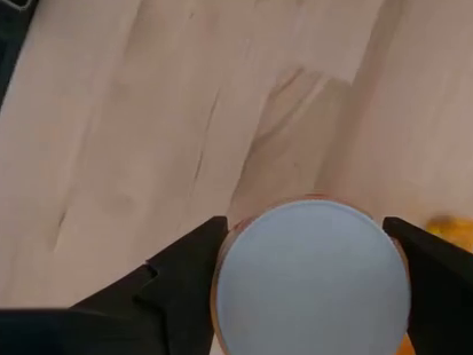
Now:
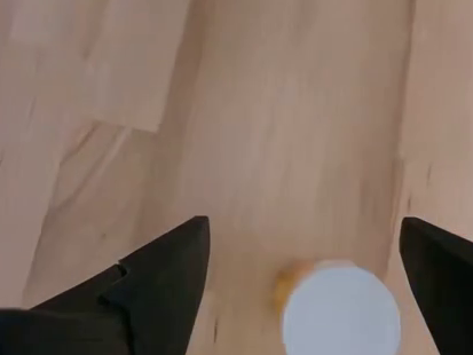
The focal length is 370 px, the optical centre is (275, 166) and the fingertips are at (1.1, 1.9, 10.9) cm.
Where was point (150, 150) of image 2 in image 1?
[343, 99]
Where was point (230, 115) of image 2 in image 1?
[416, 78]
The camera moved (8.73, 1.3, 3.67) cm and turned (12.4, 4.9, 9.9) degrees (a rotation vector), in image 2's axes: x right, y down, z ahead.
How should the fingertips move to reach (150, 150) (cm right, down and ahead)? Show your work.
Match in image 1: (343, 99)
Lens distortion: small
With the camera's turn undone = (343, 99) rotated by (-12.4, -4.9, -9.9) degrees = (305, 172)
Parallax in x = 305 - 150 = 155 px
Pixels from centre = 305 - 275 = 30 px
Depth = (focal length * move right - pixels from centre * move ahead) / parallax = (370 * 8.73 - 30 * 3.67) / 155 = (3230.1 - 110.1) / 155 = 3120 / 155 = 20.1 cm
Right of the camera = (x - centre x) * depth / focal length = (150 - 275) * 20.1 / 370 = -6.8 cm
Down from the camera = (y - centre y) * depth / focal length = (150 - 166) * 20.1 / 370 = -0.9 cm
From the fingertips = (right, down, depth) - fingertips = (-6.8, -0.9, 20.1) - (1.1, 1.9, 10.9) = (-7.9, -2.8, 9.2) cm
Between the fingers? no
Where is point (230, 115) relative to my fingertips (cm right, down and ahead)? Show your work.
Match in image 1: (416, 78)
Lens distortion: small
With the camera's turn undone = (416, 78) rotated by (-12.4, -4.9, -9.9) degrees = (368, 142)
Parallax in x = 368 - 230 = 138 px
Pixels from centre = 368 - 275 = 93 px
Depth = (focal length * move right - pixels from centre * move ahead) / parallax = (370 * 8.73 - 93 * 3.67) / 138 = (3230.1 - 341.31) / 138 = 2888.79 / 138 = 20.9 cm
Right of the camera = (x - centre x) * depth / focal length = (230 - 275) * 20.9 / 370 = -2.5 cm
Down from the camera = (y - centre y) * depth / focal length = (115 - 166) * 20.9 / 370 = -2.9 cm
From the fingertips = (right, down, depth) - fingertips = (-2.5, -2.9, 20.9) - (1.1, 1.9, 10.9) = (-3.6, -4.8, 10.0) cm
Between the fingers? no
